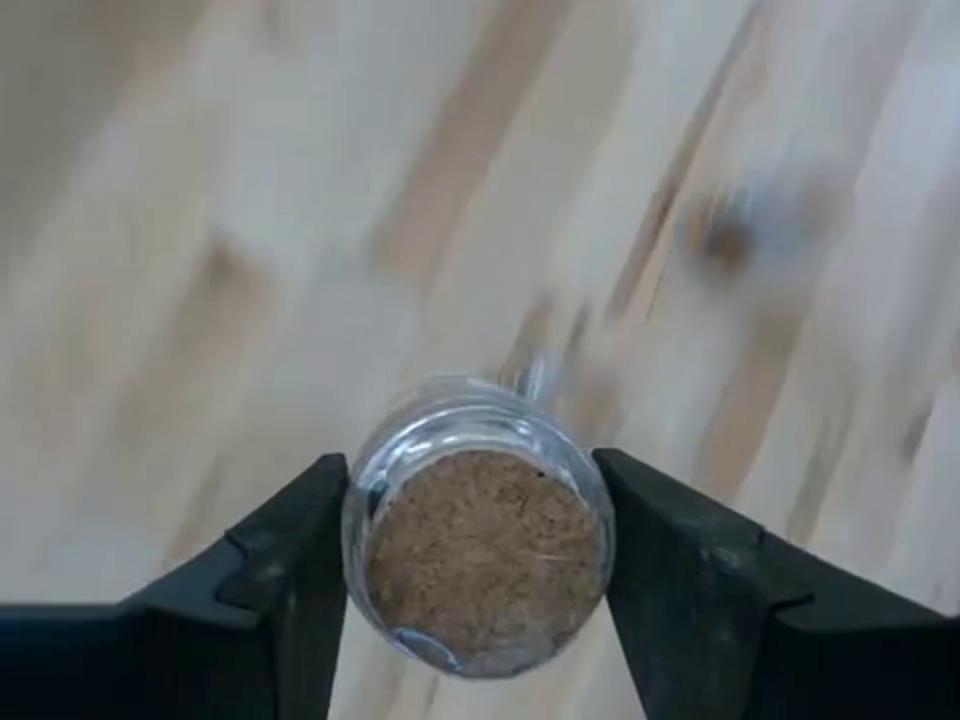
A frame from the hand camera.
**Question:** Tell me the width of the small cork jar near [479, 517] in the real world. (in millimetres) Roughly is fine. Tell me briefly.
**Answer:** The small cork jar near [479, 517]: about 38 mm.

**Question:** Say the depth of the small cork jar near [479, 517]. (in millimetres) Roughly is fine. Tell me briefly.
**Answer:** The small cork jar near [479, 517] sits about 84 mm away.

